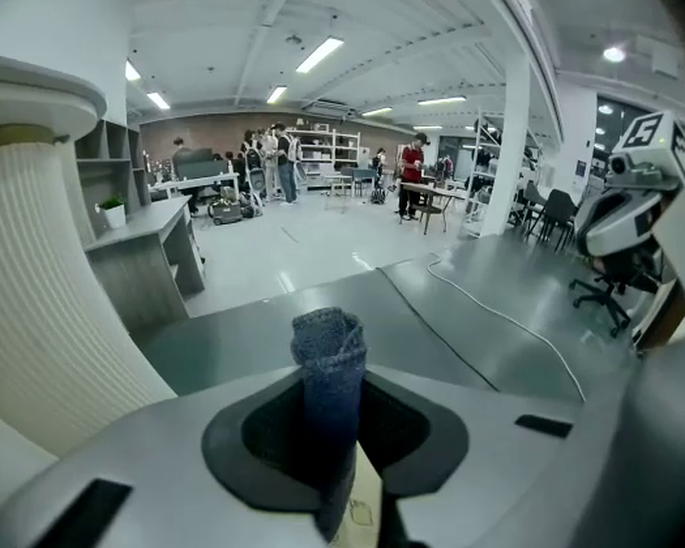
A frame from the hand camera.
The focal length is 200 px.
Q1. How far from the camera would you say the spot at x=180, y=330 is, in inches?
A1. ~27.0 in

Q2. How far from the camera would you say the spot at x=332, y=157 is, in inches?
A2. ~212.4 in

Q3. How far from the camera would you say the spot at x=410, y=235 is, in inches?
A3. ~113.4 in

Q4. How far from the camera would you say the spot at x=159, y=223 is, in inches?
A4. ~23.7 in

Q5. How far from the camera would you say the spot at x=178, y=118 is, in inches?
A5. ~123.6 in

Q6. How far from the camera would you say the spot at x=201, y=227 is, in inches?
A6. ~104.6 in

